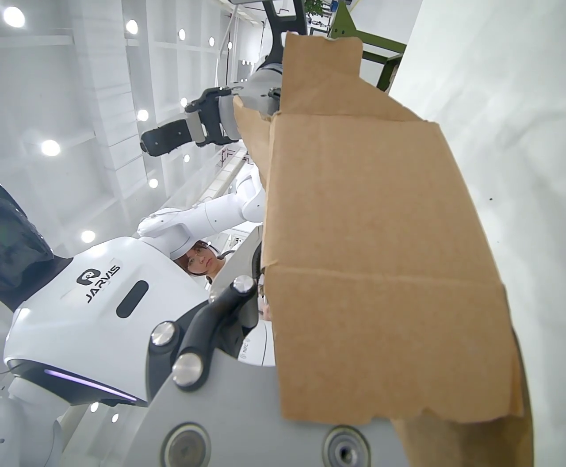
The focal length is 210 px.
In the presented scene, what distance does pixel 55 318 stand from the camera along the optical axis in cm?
28.5

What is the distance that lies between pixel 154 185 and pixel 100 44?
285.6 cm

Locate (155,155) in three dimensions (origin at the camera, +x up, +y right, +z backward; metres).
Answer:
(0.055, -0.098, -0.168)

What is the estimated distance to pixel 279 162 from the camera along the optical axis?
3.21 inches

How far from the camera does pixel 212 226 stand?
0.57 meters

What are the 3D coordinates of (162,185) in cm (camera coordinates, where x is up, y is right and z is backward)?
(97.3, -293.6, -535.3)

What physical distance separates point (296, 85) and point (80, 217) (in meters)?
5.08

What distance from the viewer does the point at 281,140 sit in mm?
87

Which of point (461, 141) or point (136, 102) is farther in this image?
point (136, 102)

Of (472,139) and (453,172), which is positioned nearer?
(453,172)

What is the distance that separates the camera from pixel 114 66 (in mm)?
3522

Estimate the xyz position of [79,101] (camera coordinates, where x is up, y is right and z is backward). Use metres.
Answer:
(2.110, -3.379, -3.344)

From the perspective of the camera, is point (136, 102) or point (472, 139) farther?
point (136, 102)

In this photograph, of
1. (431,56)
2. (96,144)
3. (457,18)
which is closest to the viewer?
(457,18)

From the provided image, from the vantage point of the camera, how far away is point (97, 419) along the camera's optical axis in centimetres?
344.7

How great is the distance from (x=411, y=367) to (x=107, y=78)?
17.249 feet

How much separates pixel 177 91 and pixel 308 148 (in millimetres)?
6358

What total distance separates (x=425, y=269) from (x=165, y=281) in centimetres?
44.1

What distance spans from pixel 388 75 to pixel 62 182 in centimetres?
479.3

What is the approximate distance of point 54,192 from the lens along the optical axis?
3.26 meters

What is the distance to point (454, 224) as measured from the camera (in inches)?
2.66

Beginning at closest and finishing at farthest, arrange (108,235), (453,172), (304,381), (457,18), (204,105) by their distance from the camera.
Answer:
(304,381) → (453,172) → (204,105) → (457,18) → (108,235)

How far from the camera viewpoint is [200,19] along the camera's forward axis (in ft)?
15.99
